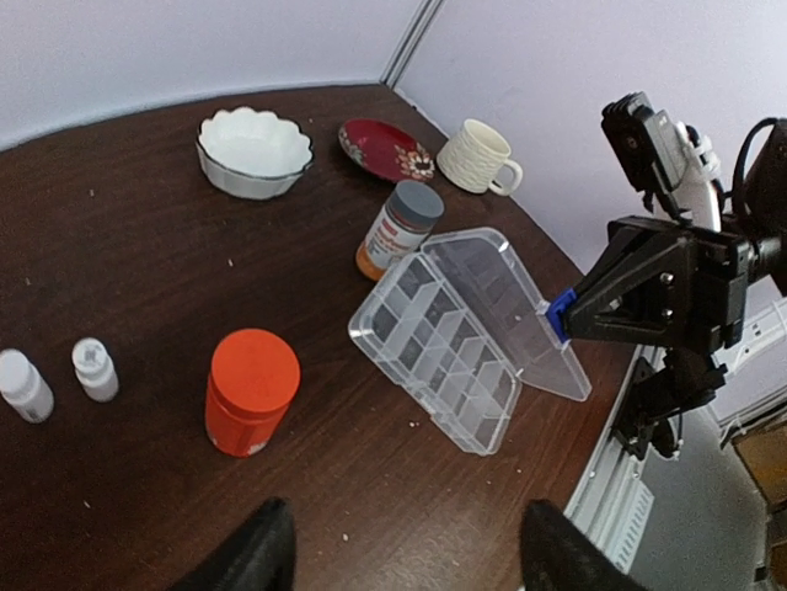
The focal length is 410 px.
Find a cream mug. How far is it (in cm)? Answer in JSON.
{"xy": [476, 153], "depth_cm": 59.5}
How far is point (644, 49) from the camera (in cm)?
50.1
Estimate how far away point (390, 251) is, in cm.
40.8
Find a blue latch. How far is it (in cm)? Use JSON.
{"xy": [567, 298], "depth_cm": 20.8}
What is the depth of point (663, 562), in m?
0.397
